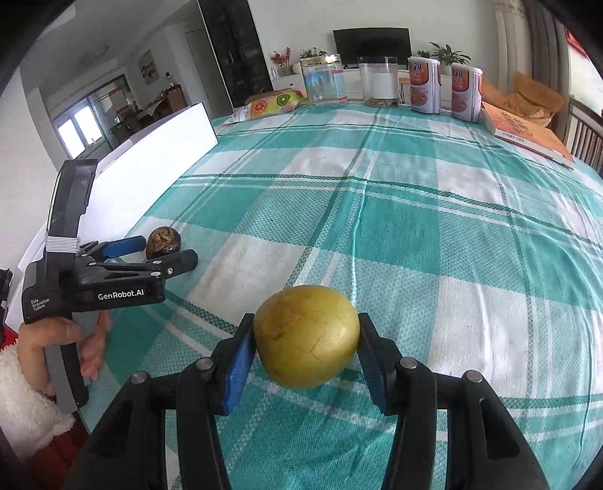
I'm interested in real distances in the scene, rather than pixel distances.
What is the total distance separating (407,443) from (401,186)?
20.9 cm

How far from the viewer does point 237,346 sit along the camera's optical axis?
84mm

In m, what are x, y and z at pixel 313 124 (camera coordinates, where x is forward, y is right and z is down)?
(0.361, 0.015, -0.238)

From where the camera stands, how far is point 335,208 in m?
0.196

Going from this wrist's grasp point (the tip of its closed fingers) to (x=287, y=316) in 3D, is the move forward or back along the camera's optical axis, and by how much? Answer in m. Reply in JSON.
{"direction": "back", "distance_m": 0.037}

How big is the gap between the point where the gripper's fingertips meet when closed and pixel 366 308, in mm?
37

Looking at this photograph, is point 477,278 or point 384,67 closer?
point 477,278

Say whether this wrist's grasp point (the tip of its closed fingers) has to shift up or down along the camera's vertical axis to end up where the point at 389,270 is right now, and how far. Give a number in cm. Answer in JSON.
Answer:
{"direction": "up", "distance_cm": 2.9}

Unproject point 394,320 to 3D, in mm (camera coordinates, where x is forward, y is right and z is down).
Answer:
(125, 52, 36)

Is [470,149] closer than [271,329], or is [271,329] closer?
[271,329]

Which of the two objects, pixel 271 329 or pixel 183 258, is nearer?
pixel 271 329

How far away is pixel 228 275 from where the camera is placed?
0.173m

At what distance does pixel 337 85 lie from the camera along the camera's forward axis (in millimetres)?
385

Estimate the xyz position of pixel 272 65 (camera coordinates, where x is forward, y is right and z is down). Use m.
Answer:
(2.216, -0.425, -2.515)

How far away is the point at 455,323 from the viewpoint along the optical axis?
114 mm

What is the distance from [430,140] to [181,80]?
4636mm

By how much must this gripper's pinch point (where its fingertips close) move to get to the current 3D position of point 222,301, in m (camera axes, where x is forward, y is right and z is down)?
(0.028, -0.060, -0.006)

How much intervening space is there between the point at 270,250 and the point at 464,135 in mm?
354

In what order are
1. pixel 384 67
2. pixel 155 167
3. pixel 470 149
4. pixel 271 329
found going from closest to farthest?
pixel 271 329, pixel 470 149, pixel 155 167, pixel 384 67

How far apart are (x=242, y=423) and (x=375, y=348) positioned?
8.4cm

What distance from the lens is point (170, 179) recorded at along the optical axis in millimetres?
320

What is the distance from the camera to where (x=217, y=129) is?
0.497m

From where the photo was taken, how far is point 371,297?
5.45 inches

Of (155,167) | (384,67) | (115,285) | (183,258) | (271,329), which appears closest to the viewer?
(271,329)

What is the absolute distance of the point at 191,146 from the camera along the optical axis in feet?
1.128

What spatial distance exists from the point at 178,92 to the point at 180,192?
4.358 meters

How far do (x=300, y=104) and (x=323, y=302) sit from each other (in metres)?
0.525
